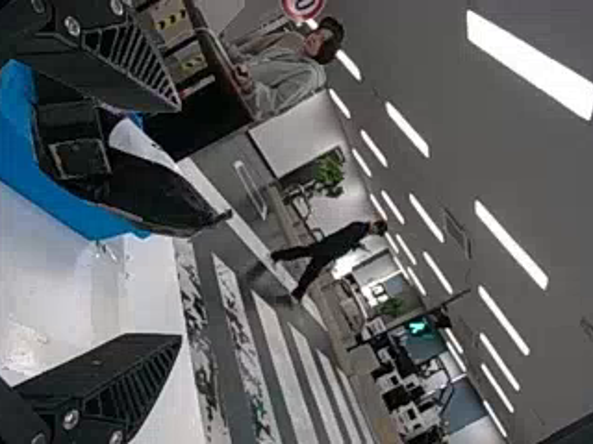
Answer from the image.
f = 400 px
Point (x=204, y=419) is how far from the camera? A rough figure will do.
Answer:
I'd estimate 208 cm.
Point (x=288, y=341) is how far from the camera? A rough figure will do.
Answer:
I'd estimate 427 cm.
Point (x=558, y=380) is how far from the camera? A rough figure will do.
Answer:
I'd estimate 501 cm.
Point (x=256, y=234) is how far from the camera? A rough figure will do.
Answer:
I'd estimate 590 cm.
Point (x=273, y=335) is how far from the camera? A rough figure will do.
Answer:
I'd estimate 391 cm.
